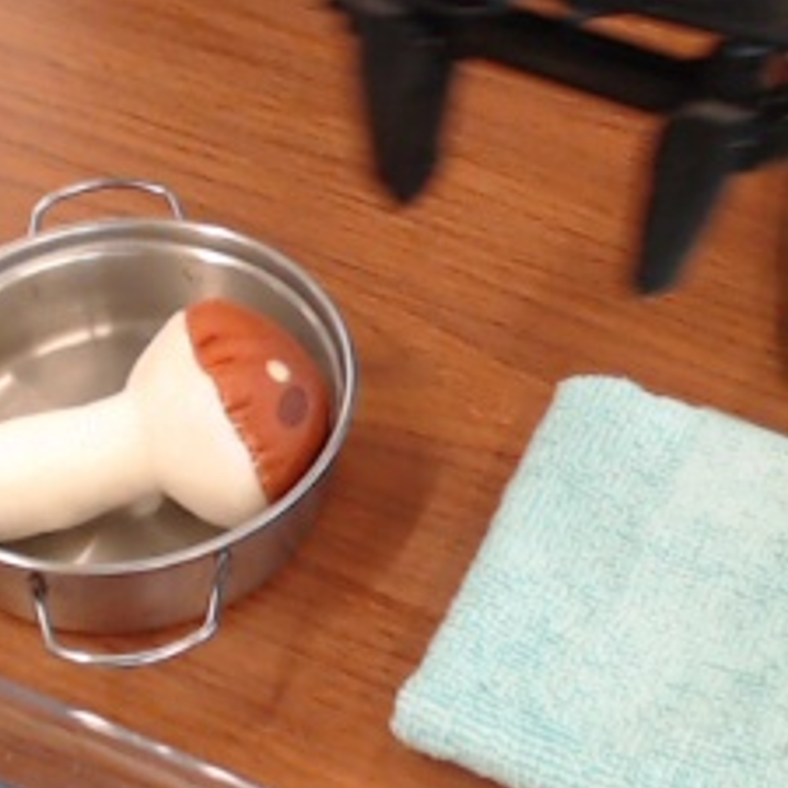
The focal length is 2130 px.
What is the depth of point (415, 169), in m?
0.45
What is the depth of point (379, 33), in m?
0.41
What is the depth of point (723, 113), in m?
0.40
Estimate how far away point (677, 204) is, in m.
0.41
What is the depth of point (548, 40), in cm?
41.3
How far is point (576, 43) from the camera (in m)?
0.41
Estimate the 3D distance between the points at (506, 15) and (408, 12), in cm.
2.0
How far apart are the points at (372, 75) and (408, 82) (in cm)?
0.8
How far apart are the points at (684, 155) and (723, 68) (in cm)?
1.8
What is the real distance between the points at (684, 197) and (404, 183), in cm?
6.3
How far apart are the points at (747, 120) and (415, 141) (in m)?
0.07
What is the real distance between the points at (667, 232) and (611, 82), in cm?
3.2
